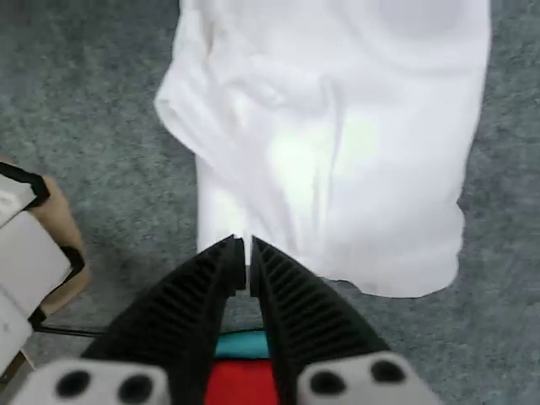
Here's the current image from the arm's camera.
Estimate how far point 494,301 lies from point 146,363 in the physical scene. Report lengths in centimeters.
The distance is about 24.4 centimeters.
How far from point 505,325 is point 305,197, in centimeters?
The distance is about 16.9 centimeters.
Range to point 505,325, in centimeters?
Maybe 25.7 centimeters.
What's the depth to point 253,200, in centimeters?
Looks like 21.1 centimeters.
What's the distance from my viewpoint to point 146,363, in centimeters?
It's roughly 7.9 centimeters from the lens.
Point 494,301 and point 305,197: which of them is farther from the lens?
Farther: point 494,301
depth of point 501,222
Report lengths in centimeters.
Around 22.3 centimeters.
Tell me the distance from the viewpoint to point 326,213. Report lengths in centimeters.
It's 22.0 centimeters away.
